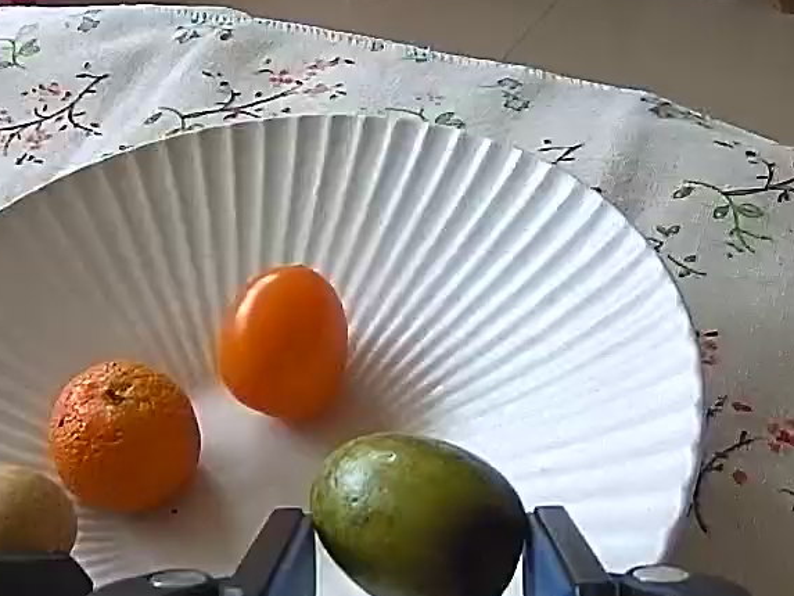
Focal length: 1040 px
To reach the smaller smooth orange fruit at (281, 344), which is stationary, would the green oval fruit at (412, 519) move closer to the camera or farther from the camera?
Farther
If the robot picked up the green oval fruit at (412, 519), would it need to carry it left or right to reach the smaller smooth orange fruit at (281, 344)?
Left
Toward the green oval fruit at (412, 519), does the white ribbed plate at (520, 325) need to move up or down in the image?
Down
